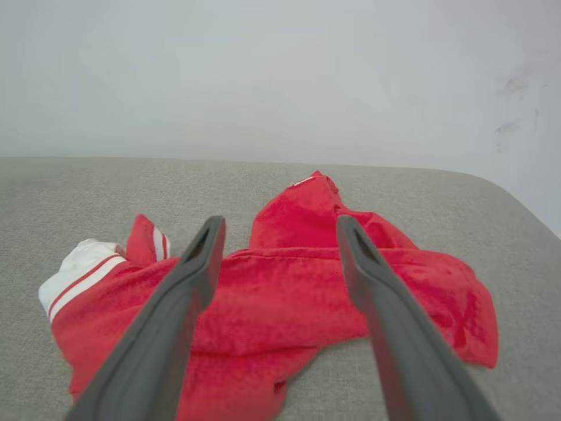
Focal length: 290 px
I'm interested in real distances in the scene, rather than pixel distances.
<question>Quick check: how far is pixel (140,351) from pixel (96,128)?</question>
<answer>Looks like 27 in.</answer>
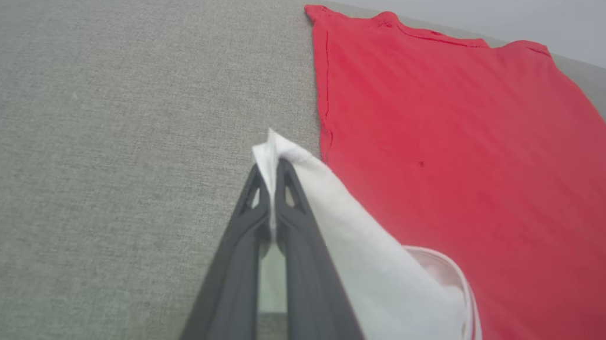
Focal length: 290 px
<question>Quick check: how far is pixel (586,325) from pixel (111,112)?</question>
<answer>Looks like 14 in.</answer>
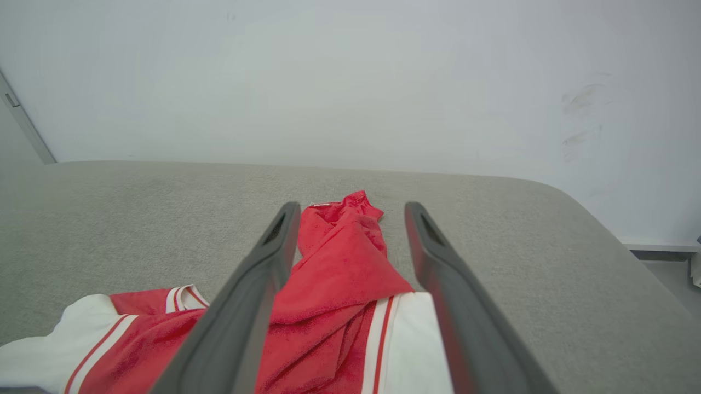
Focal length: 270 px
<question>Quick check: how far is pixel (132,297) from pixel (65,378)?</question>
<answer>Looks like 3 in.</answer>
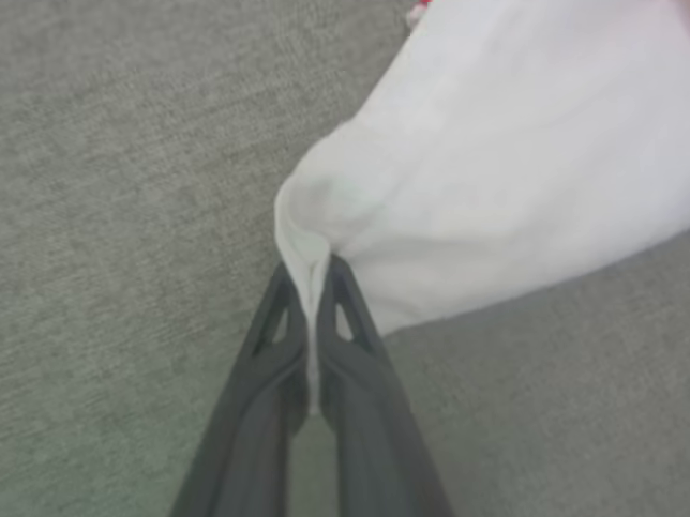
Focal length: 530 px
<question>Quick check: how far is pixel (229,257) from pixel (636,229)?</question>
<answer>Looks like 4 in.</answer>
